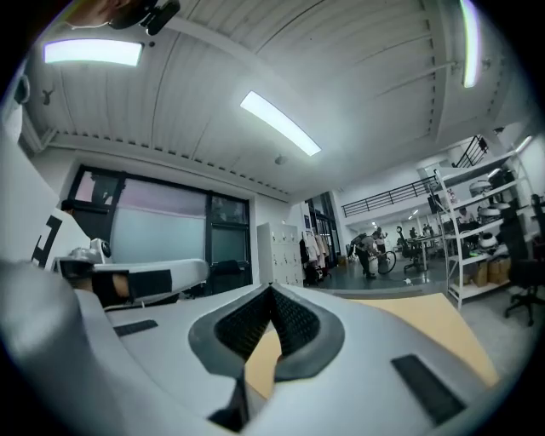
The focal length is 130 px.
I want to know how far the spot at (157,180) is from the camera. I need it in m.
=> It's about 1.819 metres away.
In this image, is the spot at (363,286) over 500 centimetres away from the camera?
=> No
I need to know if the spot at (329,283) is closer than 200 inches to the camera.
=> Yes
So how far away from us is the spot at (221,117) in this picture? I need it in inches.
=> I'd estimate 50.7 inches.
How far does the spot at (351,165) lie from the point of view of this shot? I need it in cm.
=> 236.3 centimetres from the camera.
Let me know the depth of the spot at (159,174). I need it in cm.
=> 167.4 centimetres from the camera.
